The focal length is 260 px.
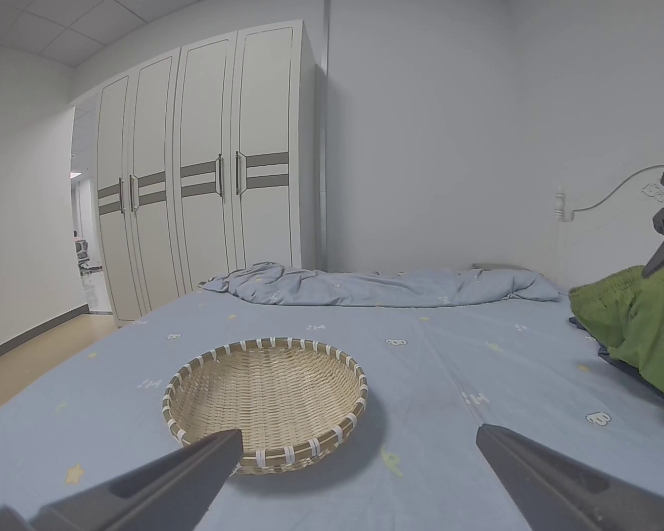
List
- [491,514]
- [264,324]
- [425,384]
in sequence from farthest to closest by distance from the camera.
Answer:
[264,324] → [425,384] → [491,514]

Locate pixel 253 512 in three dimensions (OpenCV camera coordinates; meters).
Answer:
(-0.093, 0.254, 0.188)

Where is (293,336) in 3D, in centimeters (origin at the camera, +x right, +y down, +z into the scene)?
(-10.1, 17.9, 63.7)

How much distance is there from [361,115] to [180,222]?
1404mm

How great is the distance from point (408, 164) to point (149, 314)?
178.7 centimetres

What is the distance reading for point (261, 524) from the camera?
0.575ft

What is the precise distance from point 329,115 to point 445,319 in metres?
1.682

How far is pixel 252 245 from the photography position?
147.1 centimetres

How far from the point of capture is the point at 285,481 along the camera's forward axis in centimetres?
23.1

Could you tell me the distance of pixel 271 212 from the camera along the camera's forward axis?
4.662 feet

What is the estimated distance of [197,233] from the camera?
1486 millimetres

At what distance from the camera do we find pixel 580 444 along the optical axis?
0.204m

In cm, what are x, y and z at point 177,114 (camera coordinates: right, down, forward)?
(-94.7, -94.6, 136.5)

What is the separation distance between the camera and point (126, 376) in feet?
1.470

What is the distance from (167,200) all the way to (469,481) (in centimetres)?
185.1

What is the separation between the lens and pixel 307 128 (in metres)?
1.526

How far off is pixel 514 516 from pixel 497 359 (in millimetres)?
376

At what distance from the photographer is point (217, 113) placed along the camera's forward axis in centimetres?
134.7

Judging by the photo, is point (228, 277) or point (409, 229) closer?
point (228, 277)

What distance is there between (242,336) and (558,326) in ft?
3.150

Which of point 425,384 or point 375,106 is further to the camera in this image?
point 375,106

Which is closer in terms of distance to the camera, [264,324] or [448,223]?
[264,324]

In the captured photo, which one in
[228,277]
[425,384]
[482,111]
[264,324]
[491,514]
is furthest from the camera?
[482,111]
